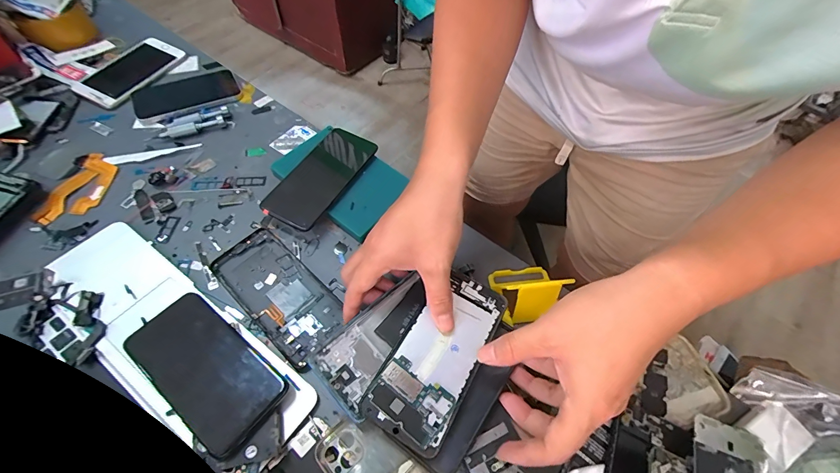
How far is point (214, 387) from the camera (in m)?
0.337
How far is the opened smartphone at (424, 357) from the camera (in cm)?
33.4
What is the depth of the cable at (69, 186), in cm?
46.7
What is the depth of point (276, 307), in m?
0.395
